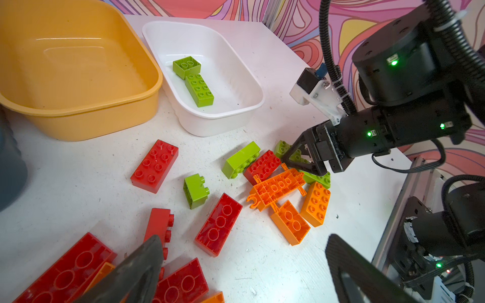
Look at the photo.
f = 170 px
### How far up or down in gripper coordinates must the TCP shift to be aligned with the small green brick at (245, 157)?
Move the gripper 4.3 cm down.

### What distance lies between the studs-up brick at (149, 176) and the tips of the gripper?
That's about 16.7 cm.

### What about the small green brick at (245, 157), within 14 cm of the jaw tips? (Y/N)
N

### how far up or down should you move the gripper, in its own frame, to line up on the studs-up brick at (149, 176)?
You'd move 3.5 cm down.

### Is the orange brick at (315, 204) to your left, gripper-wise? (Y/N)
N

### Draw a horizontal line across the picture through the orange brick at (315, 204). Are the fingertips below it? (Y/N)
Y.

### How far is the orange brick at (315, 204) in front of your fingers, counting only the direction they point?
14.6 cm ahead.

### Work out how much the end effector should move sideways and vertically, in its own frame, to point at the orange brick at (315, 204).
Move the gripper 11.9 cm right and 11.2 cm down.

